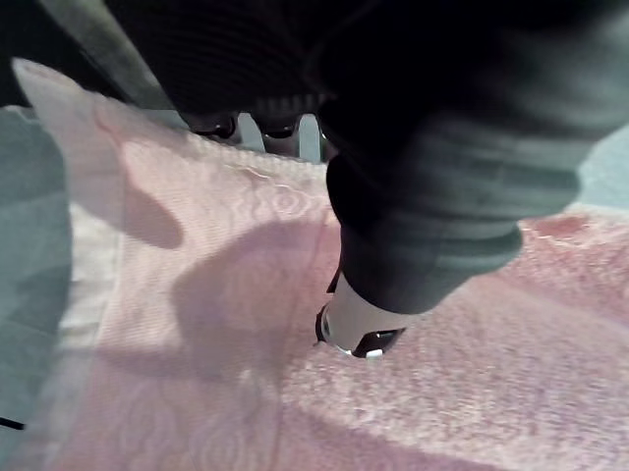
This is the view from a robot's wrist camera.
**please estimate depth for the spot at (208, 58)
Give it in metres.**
0.074 metres

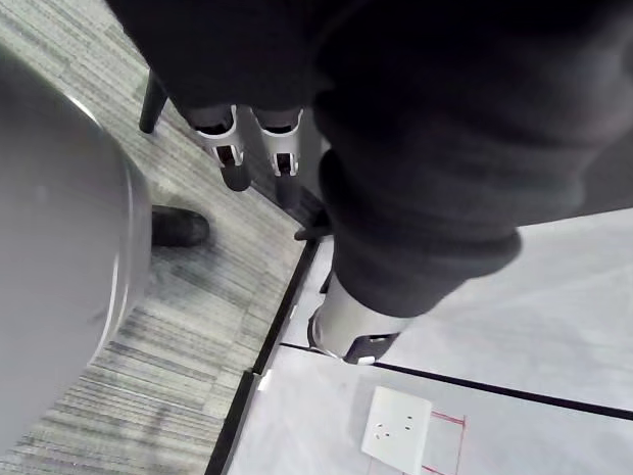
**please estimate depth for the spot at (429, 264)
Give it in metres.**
0.064 metres

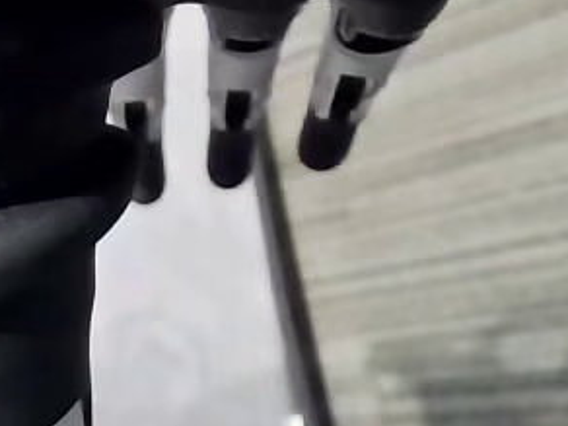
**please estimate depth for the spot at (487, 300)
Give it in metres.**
0.573 metres

